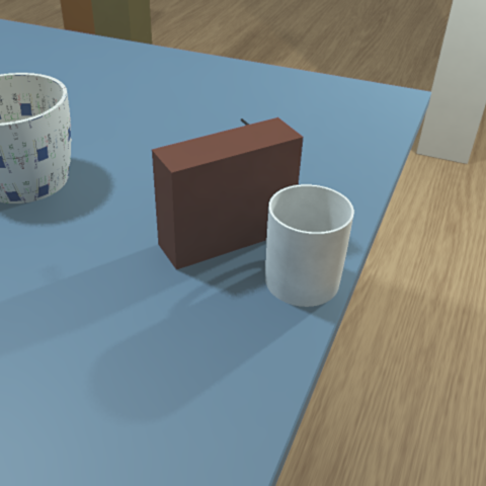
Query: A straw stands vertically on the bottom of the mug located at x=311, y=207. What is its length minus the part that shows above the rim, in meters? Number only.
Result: 0.101
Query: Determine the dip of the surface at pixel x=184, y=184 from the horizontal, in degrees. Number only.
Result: 90
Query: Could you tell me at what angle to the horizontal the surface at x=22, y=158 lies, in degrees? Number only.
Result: 85
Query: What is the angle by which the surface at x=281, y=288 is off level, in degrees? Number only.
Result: 88
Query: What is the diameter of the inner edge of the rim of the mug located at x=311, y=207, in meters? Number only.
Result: 0.087
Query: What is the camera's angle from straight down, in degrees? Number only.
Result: 51
